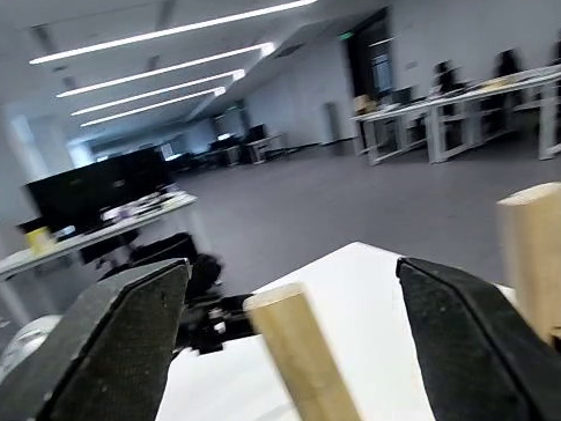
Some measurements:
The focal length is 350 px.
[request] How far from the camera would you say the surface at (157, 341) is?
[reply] 3.1 in
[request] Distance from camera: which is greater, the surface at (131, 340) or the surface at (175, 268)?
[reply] the surface at (175, 268)
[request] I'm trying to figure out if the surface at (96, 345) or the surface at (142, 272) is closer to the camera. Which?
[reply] the surface at (96, 345)
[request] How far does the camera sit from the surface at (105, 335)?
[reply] 2.4 in
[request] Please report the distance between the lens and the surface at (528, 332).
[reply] 2.2 in
